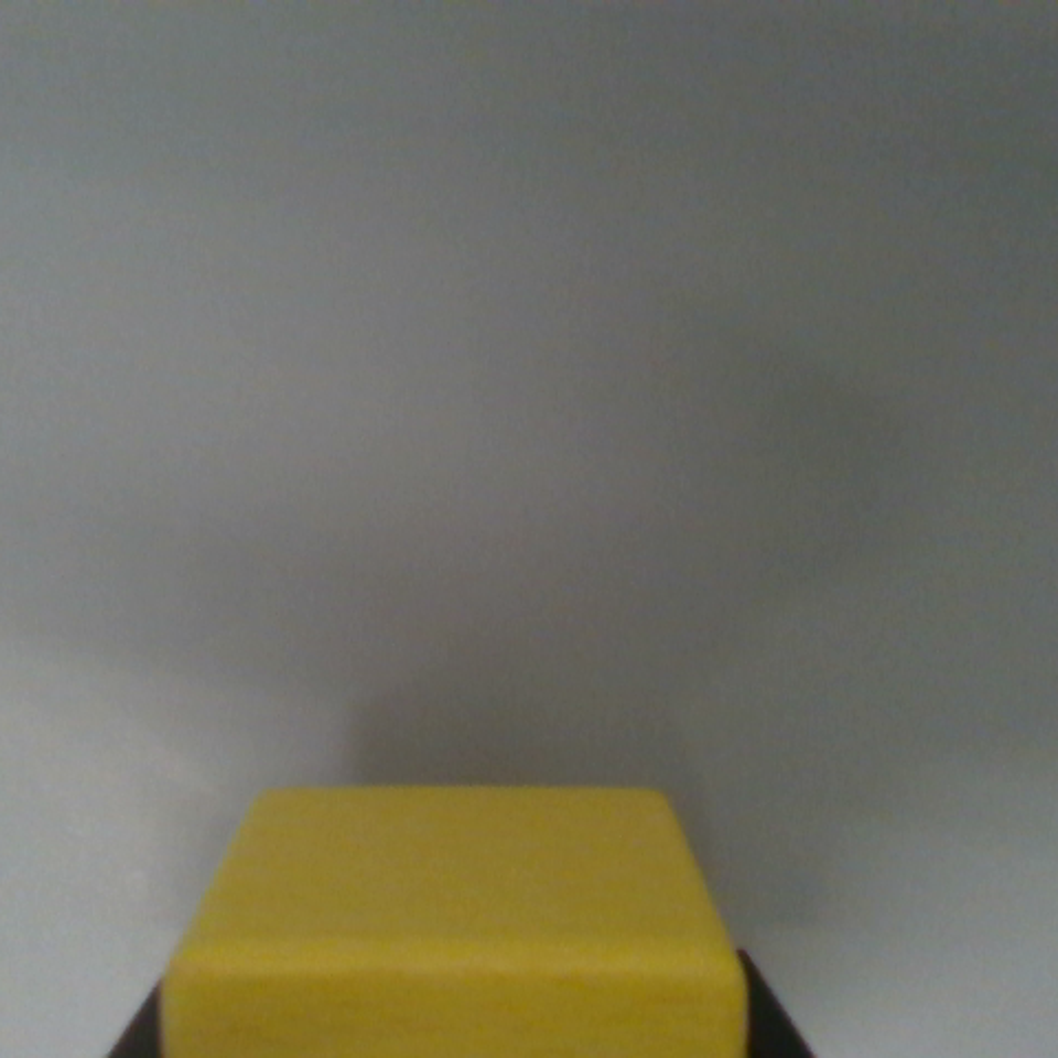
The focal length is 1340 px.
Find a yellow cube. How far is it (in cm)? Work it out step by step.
Location: (375, 920)
Edge pixels: (195, 922), (719, 922)
Span in pixels = 719 - 195 = 524 px
True span: about 4.1 cm
Depth = focal length * true span / span in pixels = 1340 * 4.1 / 524 = 10.5 cm
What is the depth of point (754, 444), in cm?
14.9
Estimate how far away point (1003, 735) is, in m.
0.153
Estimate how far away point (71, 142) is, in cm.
14.6
